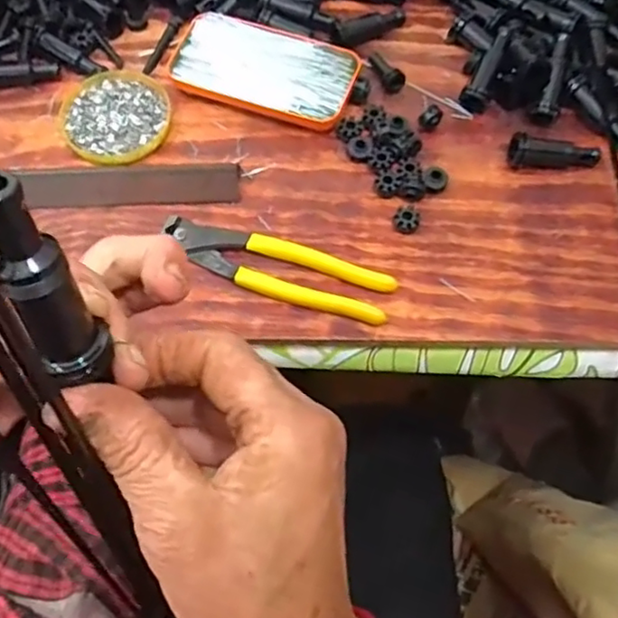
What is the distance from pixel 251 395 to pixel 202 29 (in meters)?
0.415

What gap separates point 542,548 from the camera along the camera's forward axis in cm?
70.2

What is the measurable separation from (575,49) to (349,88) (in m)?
0.192

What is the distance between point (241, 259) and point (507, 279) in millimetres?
189

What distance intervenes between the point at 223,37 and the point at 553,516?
66.4cm

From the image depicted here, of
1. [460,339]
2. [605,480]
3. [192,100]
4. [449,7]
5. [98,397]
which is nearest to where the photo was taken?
[98,397]

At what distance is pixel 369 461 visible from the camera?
0.641 m

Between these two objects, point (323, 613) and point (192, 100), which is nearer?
point (323, 613)

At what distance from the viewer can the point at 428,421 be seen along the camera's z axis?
1.198 metres

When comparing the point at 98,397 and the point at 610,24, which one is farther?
the point at 610,24

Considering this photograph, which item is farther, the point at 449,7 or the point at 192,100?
the point at 449,7

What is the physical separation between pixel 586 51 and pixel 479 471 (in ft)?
2.459

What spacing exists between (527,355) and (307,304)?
6.37 inches

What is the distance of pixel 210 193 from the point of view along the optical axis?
0.471 metres

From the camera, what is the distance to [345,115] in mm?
493

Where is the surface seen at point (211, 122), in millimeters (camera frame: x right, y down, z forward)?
(-77, -148, 500)

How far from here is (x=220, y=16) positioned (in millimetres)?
524

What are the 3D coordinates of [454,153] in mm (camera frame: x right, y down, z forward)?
(113, -121, 488)

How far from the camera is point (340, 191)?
478 mm

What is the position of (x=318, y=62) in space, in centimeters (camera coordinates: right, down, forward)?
(0.8, -19.8, 50.6)

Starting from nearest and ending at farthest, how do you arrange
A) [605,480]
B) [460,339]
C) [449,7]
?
1. [460,339]
2. [449,7]
3. [605,480]

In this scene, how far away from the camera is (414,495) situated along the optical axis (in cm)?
59.8

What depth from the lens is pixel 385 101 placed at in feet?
1.676
